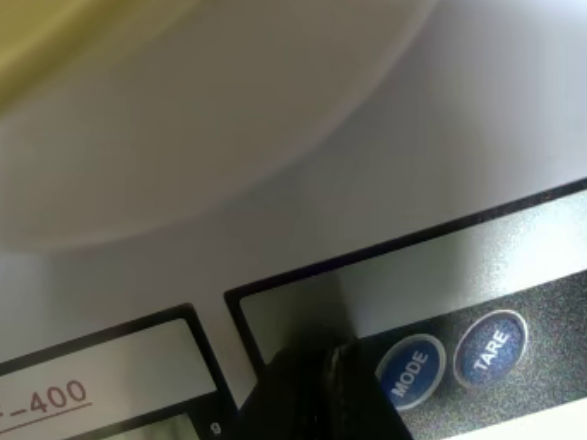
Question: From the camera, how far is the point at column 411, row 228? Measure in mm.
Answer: 88 mm.

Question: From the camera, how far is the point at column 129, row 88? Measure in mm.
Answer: 75 mm.

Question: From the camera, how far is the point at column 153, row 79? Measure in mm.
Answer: 74 mm.

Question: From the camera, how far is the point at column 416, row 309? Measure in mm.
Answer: 92 mm.

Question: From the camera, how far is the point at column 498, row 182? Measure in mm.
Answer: 86 mm.

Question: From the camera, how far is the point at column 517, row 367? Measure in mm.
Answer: 95 mm.

